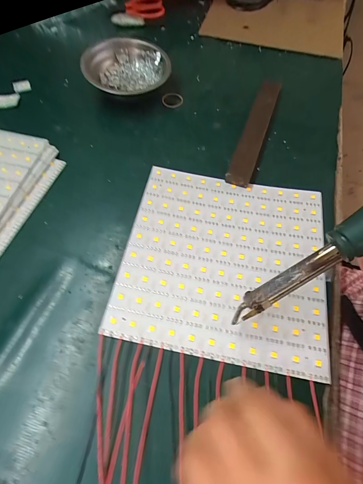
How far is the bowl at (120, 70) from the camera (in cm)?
41.2
